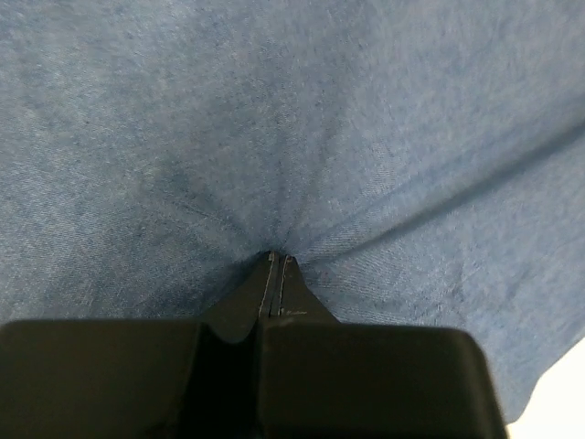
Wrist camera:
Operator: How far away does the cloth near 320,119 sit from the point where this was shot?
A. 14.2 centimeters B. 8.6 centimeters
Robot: A. 14.2 centimeters
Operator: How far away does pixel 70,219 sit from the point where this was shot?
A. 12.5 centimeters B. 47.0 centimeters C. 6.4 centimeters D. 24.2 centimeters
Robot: A. 12.5 centimeters
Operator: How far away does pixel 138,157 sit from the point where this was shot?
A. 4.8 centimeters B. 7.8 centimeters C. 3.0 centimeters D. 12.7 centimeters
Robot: D. 12.7 centimeters
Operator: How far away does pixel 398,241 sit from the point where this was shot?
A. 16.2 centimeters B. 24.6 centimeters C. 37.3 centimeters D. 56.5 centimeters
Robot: A. 16.2 centimeters
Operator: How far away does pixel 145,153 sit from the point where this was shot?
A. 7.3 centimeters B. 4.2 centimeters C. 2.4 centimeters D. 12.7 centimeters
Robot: D. 12.7 centimeters
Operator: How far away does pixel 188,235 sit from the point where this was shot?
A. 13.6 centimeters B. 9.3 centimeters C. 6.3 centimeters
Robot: A. 13.6 centimeters
